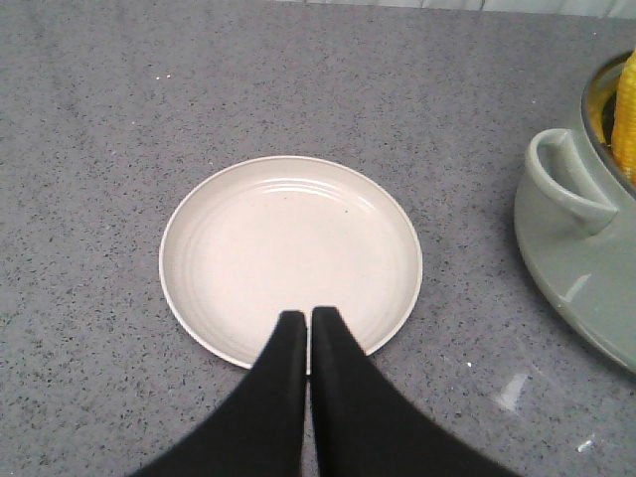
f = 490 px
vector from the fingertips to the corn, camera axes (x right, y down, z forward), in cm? (19.0, -8.0, 17.6)
